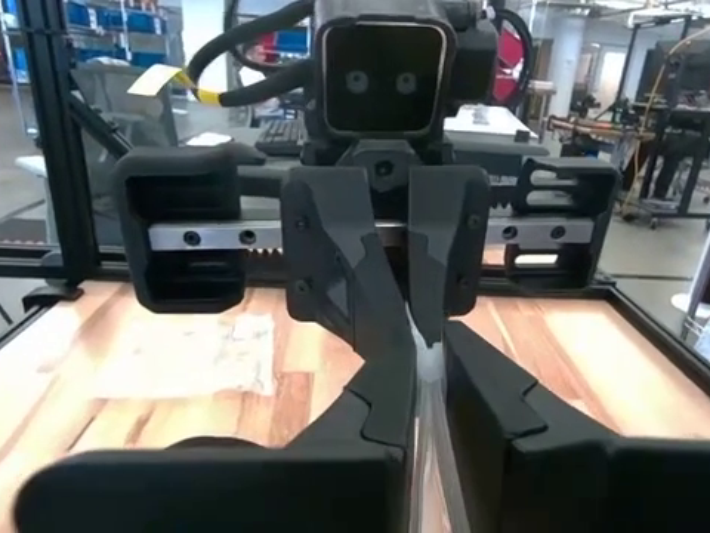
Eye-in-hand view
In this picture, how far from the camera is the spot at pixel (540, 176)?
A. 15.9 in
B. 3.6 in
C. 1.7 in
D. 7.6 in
D

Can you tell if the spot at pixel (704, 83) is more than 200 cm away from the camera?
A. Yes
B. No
A

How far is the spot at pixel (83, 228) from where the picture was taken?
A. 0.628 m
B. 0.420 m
A

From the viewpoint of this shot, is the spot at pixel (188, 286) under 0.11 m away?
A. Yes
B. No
B

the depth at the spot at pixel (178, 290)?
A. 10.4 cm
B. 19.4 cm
B

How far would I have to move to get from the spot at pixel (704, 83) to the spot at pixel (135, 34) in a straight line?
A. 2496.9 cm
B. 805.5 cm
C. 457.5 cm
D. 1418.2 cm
C

